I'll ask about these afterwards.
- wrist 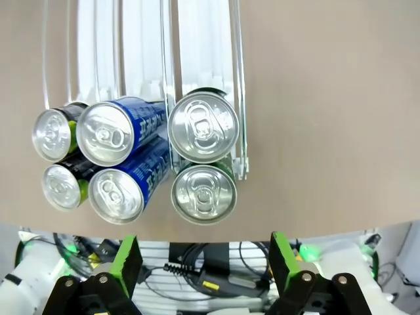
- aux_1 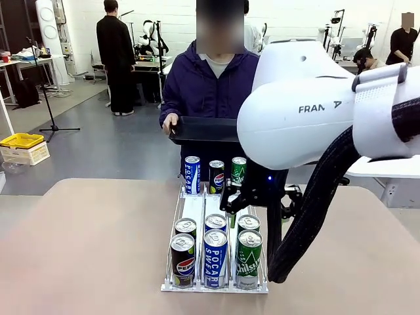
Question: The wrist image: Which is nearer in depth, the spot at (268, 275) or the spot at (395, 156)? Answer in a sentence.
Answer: Comparing the spot at (268, 275) and the spot at (395, 156), the smaller distance from the camera belongs to the spot at (395, 156).

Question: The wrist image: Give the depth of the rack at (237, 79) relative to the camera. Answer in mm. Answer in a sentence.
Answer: Relative to the camera, the rack at (237, 79) sits at a depth of 290 mm.

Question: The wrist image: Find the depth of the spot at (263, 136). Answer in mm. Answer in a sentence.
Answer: The distance between the lens and the spot at (263, 136) is 313 mm.

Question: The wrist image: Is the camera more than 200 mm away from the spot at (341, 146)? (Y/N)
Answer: Y

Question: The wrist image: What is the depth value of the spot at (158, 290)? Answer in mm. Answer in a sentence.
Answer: The camera sees the spot at (158, 290) at a depth of 590 mm.

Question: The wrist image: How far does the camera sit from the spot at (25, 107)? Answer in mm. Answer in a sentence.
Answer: Measured from the camera, the spot at (25, 107) is 311 mm away.

